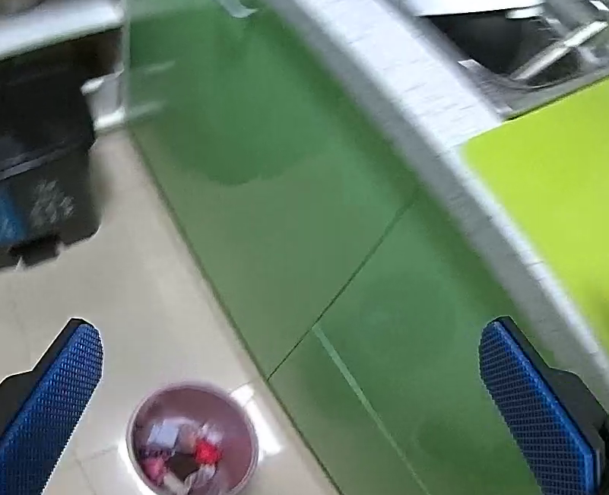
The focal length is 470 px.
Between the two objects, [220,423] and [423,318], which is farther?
[220,423]

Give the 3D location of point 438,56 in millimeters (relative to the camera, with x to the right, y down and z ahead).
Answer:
(129, -178, 403)

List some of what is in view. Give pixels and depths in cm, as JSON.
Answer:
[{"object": "small pink trash bin", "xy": [193, 445], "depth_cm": 82.8}, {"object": "sink", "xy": [575, 65], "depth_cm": 51.8}]

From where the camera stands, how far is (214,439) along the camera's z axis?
2.728 feet

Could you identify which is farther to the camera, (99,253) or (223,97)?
(99,253)

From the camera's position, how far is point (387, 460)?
25.83 inches

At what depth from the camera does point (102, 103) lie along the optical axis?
113.8cm

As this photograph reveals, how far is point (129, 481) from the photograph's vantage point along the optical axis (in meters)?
0.854

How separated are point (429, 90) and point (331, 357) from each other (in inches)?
16.72

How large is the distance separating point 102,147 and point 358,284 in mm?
1011

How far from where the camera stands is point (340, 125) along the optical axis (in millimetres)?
436

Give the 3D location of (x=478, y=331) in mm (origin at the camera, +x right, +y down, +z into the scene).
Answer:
(154, 78, 392)

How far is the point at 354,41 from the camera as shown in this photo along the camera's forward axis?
378mm

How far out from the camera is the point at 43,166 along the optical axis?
781mm

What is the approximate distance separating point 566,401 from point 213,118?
2.249ft

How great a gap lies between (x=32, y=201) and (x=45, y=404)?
93.2 centimetres

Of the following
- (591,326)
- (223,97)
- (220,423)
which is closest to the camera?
(591,326)

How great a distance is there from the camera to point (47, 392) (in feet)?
0.267
